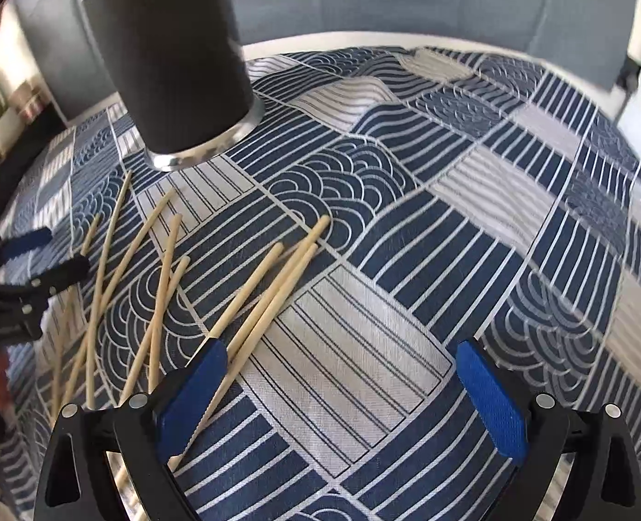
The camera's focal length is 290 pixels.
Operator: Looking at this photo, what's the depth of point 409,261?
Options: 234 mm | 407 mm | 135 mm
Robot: 135 mm
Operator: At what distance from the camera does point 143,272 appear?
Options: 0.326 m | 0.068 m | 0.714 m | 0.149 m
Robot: 0.149 m
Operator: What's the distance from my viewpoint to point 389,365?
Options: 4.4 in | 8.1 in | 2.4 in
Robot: 4.4 in
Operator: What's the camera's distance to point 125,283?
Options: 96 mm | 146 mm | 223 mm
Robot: 146 mm
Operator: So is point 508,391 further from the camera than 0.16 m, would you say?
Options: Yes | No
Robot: No
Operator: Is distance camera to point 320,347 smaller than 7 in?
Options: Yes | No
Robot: Yes
